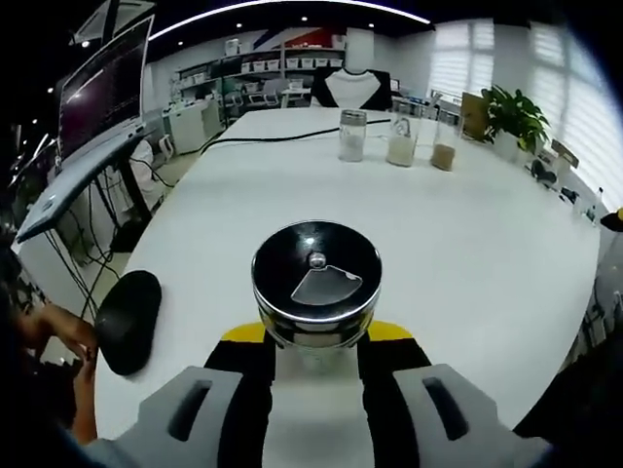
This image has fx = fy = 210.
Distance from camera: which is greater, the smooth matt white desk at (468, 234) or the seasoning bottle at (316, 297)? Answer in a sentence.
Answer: Looking at the smooth matt white desk at (468, 234) and the seasoning bottle at (316, 297), the one further back is the smooth matt white desk.
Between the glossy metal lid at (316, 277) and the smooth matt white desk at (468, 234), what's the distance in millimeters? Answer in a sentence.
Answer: The real-world distance between the glossy metal lid at (316, 277) and the smooth matt white desk at (468, 234) is approximately 234 mm.
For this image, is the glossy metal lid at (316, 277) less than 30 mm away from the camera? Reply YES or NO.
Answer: NO
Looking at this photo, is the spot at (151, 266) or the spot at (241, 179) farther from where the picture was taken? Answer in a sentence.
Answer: As for the spot at (151, 266) and the spot at (241, 179), the farther away is the spot at (241, 179).
